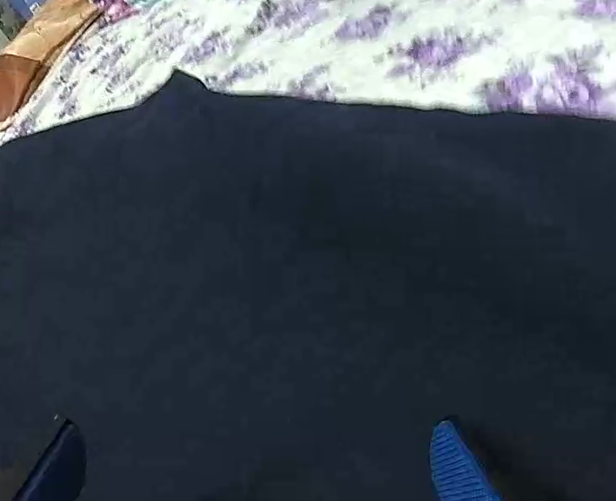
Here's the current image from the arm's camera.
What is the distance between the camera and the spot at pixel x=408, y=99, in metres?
Close to 0.226 metres.

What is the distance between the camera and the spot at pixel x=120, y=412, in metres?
Close to 0.162 metres.

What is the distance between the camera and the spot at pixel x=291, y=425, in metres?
Close to 0.135 metres.

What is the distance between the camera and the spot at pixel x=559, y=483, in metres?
Close to 0.097 metres.

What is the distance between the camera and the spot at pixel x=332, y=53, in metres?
Close to 0.299 metres.

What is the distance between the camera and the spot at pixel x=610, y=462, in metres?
Close to 0.094 metres.

